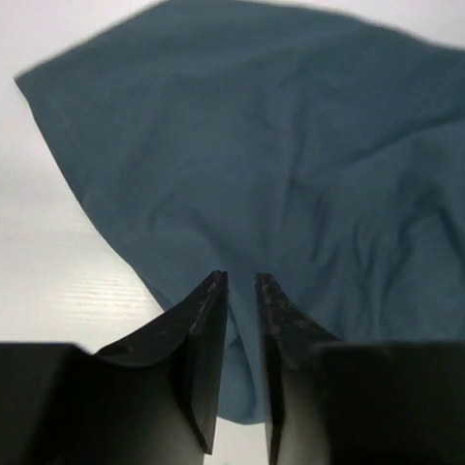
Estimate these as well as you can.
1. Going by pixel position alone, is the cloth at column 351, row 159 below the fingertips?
no
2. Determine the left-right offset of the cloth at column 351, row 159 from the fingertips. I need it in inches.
right: 3.2
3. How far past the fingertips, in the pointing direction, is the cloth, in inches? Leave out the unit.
5.7
